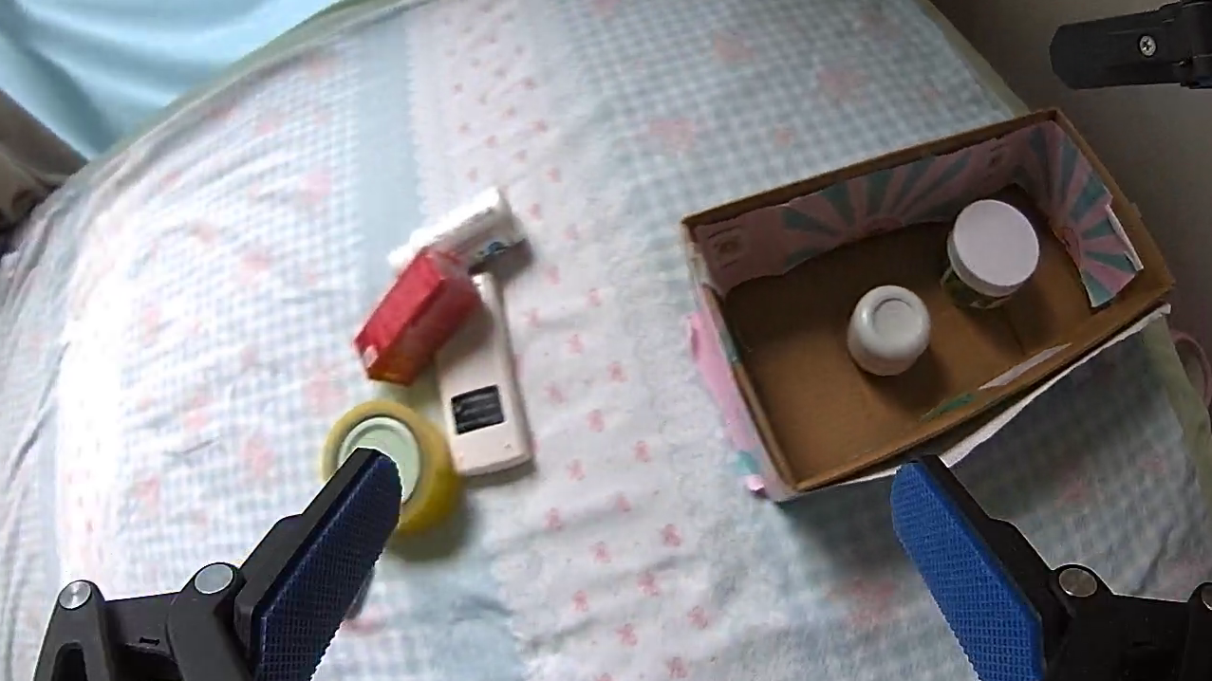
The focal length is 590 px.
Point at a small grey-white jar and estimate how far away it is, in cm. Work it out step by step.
Pixel: (889, 332)
Endpoints: (889, 285), (889, 377)
Span in pixels = 377 − 285 = 92 px
Physical span ≈ 6.0 cm
Depth = focal length × physical span ÷ span in pixels = 590 × 6.0 ÷ 92 = 38.5 cm
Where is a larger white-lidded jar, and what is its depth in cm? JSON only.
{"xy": [992, 250], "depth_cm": 35.7}
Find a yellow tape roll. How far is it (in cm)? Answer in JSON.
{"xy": [432, 477], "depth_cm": 36.0}
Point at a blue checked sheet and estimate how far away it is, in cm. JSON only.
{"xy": [648, 88], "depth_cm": 52.2}
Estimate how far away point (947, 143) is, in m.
0.350
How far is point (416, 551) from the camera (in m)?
0.369
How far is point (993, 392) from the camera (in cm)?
29.2
